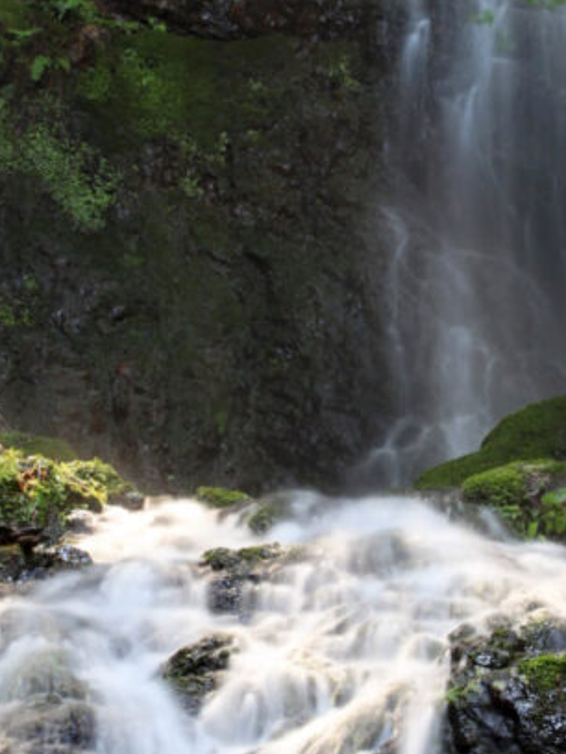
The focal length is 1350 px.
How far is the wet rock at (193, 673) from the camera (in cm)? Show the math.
Edge pixels: (229, 635), (179, 697)
True size ≈ 29.3 cm
Size in pixels = √((229 − 179)² + (697 − 635)²) = 80 px
Depth = focal length × true size ÷ size in pixels = 1350 × 29.3 ÷ 80 = 494.4 cm
